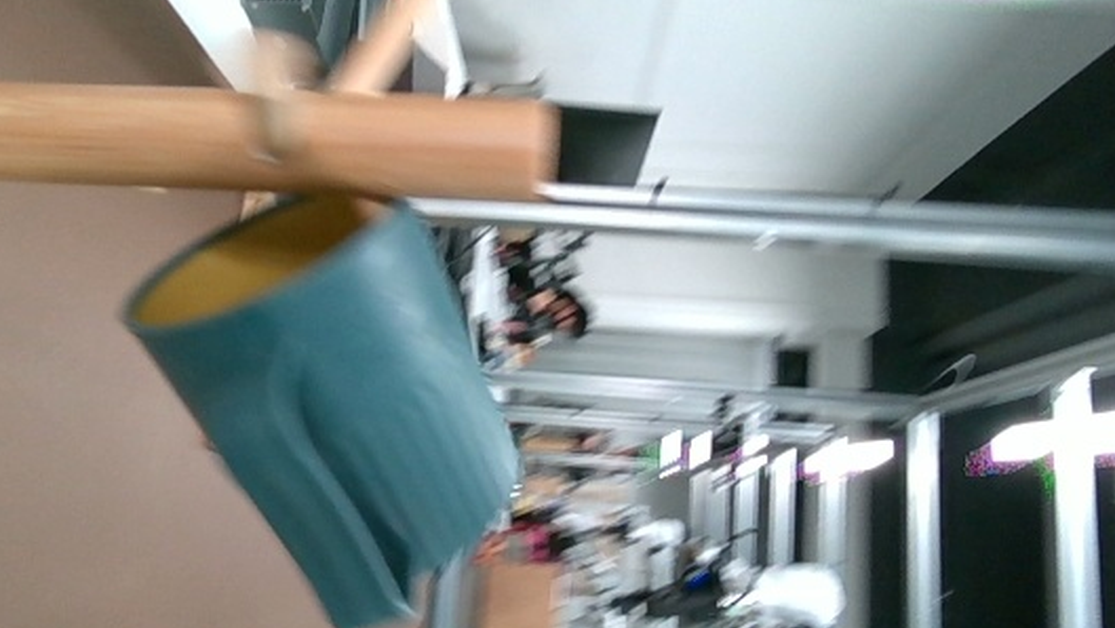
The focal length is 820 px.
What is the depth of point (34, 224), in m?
0.453
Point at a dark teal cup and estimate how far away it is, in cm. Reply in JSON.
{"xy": [304, 331], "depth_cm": 17.0}
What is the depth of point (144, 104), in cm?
19.5
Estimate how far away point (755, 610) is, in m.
1.252
